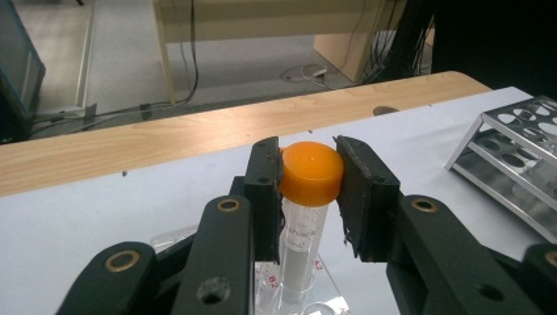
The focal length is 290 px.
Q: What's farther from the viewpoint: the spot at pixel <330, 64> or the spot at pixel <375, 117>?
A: The spot at pixel <330, 64>.
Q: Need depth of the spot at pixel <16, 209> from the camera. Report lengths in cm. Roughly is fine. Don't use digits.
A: Twenty-three centimetres.
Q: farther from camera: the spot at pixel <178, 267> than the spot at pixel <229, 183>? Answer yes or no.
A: No.
